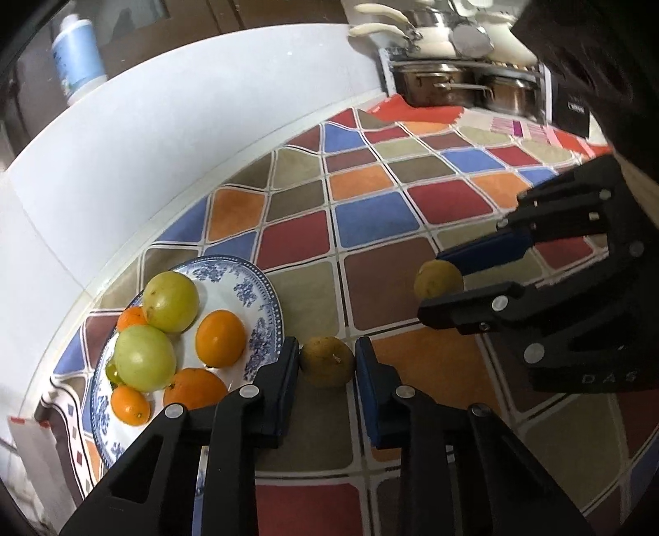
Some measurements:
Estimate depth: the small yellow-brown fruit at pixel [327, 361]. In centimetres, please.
11.3 cm

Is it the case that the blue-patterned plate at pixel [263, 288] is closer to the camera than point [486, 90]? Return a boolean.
true

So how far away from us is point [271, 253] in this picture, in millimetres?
221 mm

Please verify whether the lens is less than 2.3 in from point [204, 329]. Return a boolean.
false

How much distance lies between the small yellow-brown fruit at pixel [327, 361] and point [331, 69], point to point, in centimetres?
51.0 cm

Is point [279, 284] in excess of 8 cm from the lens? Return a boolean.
true

